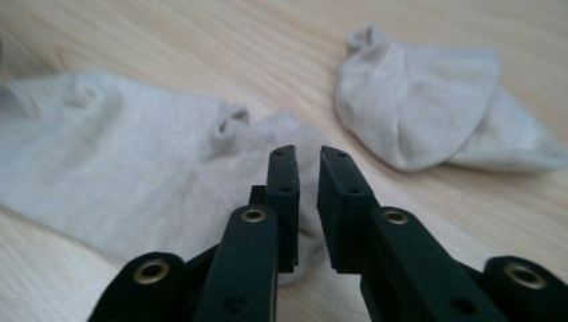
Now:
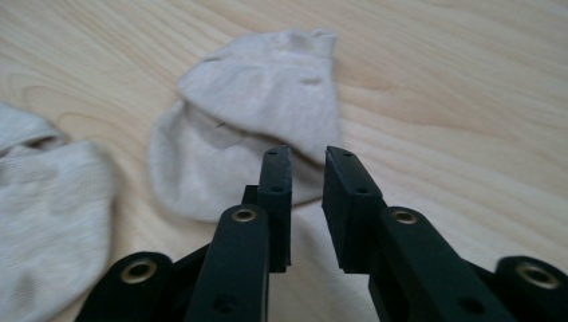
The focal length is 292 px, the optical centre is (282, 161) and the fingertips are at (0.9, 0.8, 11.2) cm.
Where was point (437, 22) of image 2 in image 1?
[490, 30]
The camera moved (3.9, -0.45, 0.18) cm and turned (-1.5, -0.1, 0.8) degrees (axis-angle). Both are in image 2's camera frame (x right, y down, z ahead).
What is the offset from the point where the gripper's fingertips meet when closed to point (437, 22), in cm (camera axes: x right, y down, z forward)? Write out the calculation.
In image 1: (490, 30)
Lens distortion: small
With the camera's turn undone = (490, 30) rotated by (1.5, 0.1, -0.8) degrees = (491, 18)
Parallax in x = 491 - 437 = 54 px
Pixels from centre = 491 - 282 = 209 px
Depth = (focal length × move right - pixels from centre × move ahead) / parallax = (292 × 3.9 - 209 × 0.18) / 54 = (1138.8 - 37.62) / 54 = 1101.18 / 54 = 20.4 cm
Right of the camera ≈ 10.9 cm
Down from the camera ≈ -9.9 cm
Offset = (right, down, depth) - fingertips = (10.9, -9.9, 20.4) - (0.9, 0.8, 11.2) = (10.0, -10.7, 9.2) cm
Would the fingertips close on that exact spot? no
